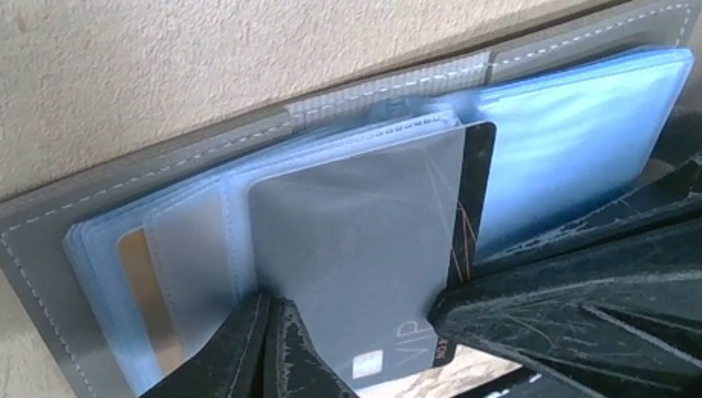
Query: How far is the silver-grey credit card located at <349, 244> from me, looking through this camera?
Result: About 14.6 cm.
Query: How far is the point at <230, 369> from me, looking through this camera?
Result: About 9.8 cm.
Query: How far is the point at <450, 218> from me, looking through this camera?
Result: About 15.3 cm.
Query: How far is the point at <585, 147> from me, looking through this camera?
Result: About 15.9 cm.
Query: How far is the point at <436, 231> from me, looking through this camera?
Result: About 15.5 cm.
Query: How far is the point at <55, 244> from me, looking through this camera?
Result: About 11.4 cm.
